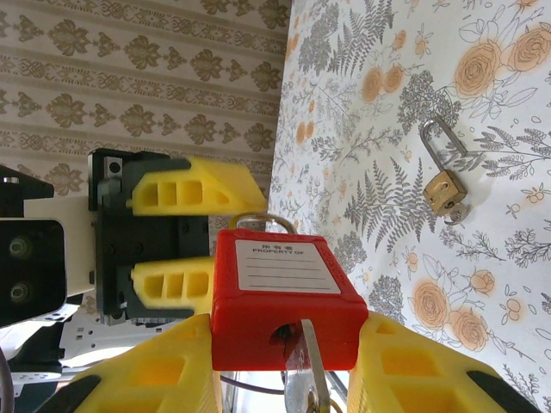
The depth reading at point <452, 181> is 262 mm.
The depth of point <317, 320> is 81 mm.
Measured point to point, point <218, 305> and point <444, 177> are 244 mm apart.
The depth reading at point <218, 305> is 78 mm.
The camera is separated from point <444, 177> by 268 mm.
